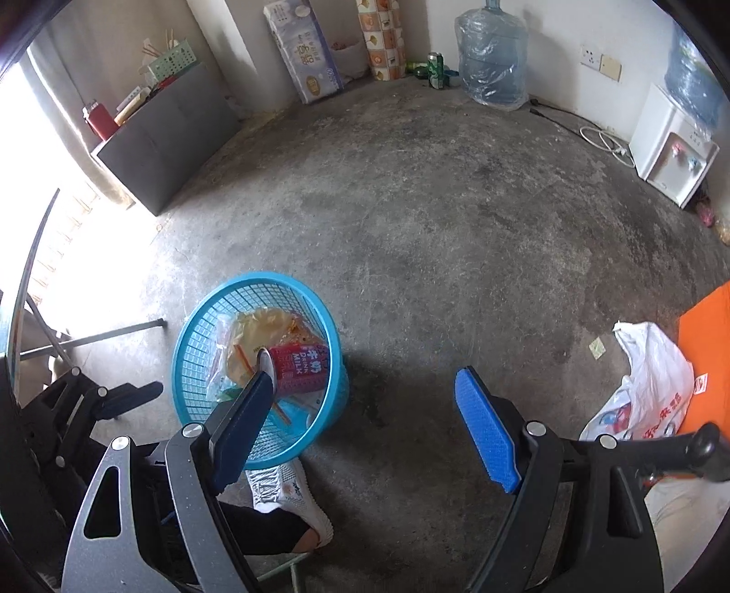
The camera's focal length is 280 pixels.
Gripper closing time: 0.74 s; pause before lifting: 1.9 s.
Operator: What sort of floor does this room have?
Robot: The room has a bare, grey floor that looks like worn concrete.
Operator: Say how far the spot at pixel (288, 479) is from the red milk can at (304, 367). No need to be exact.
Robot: Roughly 9 in
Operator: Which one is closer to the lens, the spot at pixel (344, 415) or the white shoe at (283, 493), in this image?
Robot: The white shoe at (283, 493)
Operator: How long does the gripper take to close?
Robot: The gripper takes 0.74 s to close.
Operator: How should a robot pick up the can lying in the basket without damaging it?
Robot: Grip its sides gently.
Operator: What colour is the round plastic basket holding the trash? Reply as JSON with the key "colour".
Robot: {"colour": "blue"}
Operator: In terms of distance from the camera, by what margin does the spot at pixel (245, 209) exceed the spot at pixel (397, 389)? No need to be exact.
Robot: Roughly 10 in
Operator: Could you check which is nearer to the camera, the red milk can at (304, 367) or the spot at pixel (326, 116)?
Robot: The red milk can at (304, 367)
